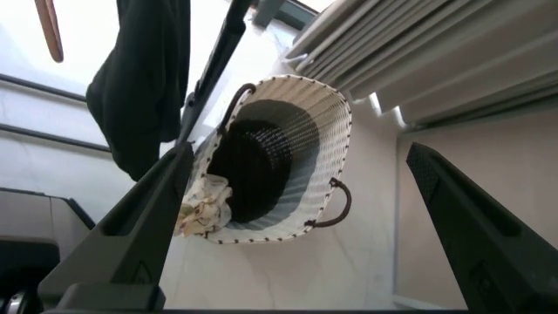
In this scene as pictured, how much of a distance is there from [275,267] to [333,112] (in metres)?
0.649

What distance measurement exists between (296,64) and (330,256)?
0.846 metres

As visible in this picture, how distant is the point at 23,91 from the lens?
841mm

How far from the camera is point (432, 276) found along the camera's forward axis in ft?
3.895

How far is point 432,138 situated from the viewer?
132.3 centimetres

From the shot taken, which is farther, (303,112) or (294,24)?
(294,24)

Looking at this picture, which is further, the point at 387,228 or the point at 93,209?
the point at 387,228

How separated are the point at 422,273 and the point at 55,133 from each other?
4.837 ft

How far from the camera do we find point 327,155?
85.3 centimetres

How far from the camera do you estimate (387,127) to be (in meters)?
1.459

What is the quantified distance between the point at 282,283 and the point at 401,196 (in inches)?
28.36

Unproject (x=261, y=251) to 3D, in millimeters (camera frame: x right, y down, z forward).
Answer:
(-62, 364, 1100)

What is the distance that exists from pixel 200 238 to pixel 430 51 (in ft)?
3.477

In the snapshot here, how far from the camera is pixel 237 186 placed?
1044mm

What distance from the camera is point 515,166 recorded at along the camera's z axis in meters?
1.034

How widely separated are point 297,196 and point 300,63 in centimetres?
63.4

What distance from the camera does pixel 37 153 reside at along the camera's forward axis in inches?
32.85

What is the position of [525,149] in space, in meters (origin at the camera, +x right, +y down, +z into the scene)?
(0.905, -0.030, 1.028)

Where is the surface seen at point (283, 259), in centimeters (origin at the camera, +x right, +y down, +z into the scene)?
(2.3, 40.6, 113.3)

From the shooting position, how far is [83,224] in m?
0.679

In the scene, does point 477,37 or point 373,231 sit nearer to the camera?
point 477,37
